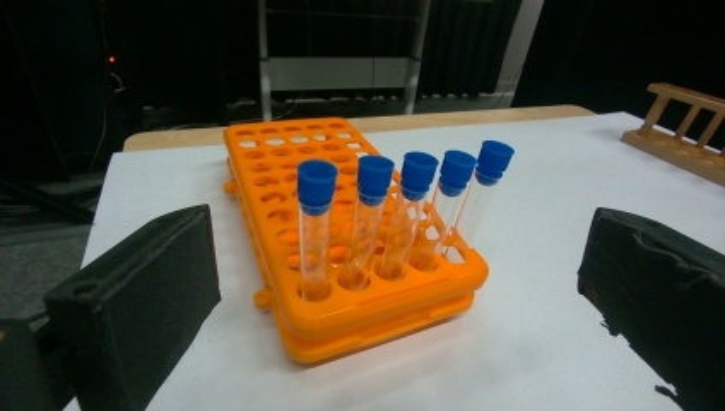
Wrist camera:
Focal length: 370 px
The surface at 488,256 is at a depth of thirty-one centimetres.
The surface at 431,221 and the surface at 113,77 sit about one hundred eighty-eight centimetres from each other.
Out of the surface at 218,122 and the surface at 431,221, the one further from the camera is the surface at 218,122.
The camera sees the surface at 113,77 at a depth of one hundred sixty centimetres.
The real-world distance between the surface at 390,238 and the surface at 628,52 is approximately one hundred thirty-four centimetres.
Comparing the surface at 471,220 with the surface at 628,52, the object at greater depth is the surface at 628,52.
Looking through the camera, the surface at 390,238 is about twenty centimetres away.
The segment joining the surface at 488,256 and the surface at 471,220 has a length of eleven centimetres.
